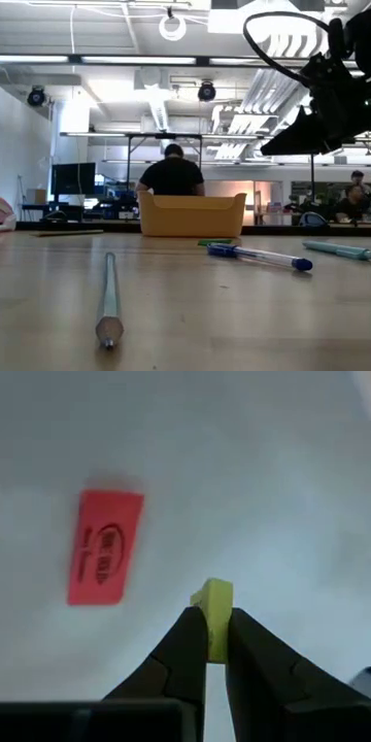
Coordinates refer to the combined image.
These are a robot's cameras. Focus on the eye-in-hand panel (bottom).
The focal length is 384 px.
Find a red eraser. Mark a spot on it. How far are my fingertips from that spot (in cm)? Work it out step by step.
Where the fingertips would meet: at (220, 628), depth ≈ 11.0 cm
Red eraser: at (104, 547), depth ≈ 14.3 cm
Ahead = object depth − fingertip depth = 14.3 − 11.0 = 3.3 cm
Right of the fingertips ≈ -4.0 cm
Down from the fingertips ≈ -2.4 cm
Straight-line distance = √(ahead² + right² + down²) = √(3.3² + (-4.0)² + (-2.4)²) = 5.7 cm
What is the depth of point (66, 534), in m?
0.138
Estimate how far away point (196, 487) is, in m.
0.149
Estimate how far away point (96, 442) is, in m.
0.124
